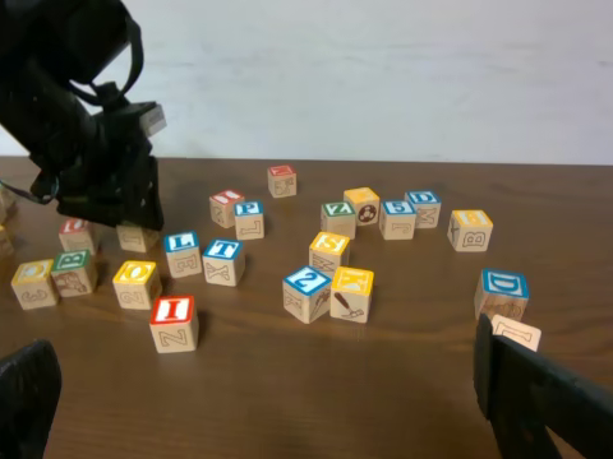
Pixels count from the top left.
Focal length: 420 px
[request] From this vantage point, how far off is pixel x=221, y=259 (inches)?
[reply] It's roughly 14.1 inches from the lens.
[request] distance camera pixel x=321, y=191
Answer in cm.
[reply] 53.0 centimetres or so.
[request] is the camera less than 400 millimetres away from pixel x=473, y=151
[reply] no
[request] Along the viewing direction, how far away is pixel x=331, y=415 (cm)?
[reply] Maybe 26.8 centimetres.
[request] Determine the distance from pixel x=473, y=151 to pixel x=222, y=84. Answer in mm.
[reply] Roughly 358 millimetres.
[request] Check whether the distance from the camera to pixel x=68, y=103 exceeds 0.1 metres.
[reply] yes
